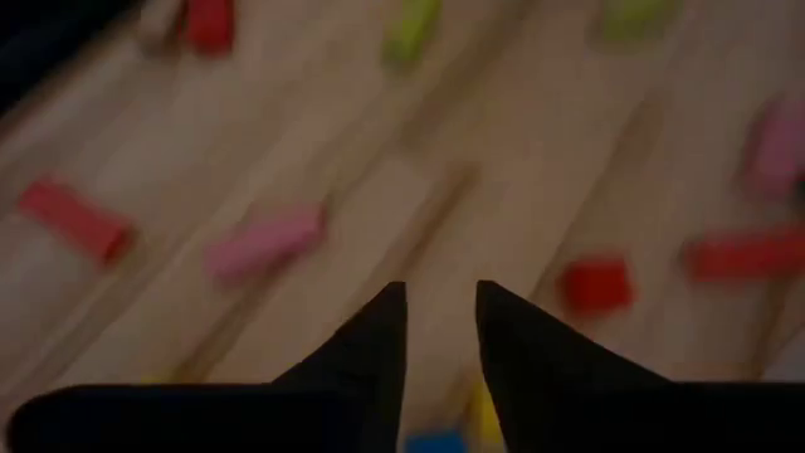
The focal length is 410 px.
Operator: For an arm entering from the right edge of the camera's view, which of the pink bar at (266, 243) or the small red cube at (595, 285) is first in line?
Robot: The small red cube.
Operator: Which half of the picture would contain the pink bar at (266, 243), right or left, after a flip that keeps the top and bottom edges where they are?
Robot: Right.
